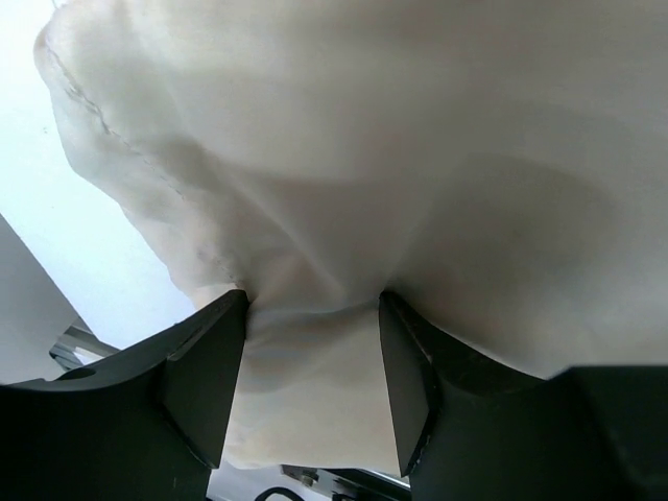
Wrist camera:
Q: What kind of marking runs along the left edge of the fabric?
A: A puckered, seam-like line
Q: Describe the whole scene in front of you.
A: A pale beige or off-white fabric with soft folds and shadows covers most of the view, bunched between your two black gripper fingers. A bright white surface shows at the upper left, with a grey area below it. At the bottom edge, part of a dark loop and some metallic-looking parts are visible.
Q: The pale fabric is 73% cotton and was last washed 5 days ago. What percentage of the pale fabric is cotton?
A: 73%
Q: Guess how far point column 635, row 128 is from the lens. Use m. Just the number.
A: 0.079
Q: How far off is the point at column 438, row 157 from whoever took this picture? Use m. Just the number.
A: 0.098
Q: Kindly provide the distance between the point at column 438, row 157 and point column 505, row 367. Use m. Just the number.
A: 0.050
Q: Which one is closer to the lens, point column 505, row 367 or point column 304, row 339, in this image?
A: point column 505, row 367
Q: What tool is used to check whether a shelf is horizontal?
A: A spirit level
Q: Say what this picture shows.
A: Your two black gripper fingers are at a pale, creased piece of fabric that fills most of the view.
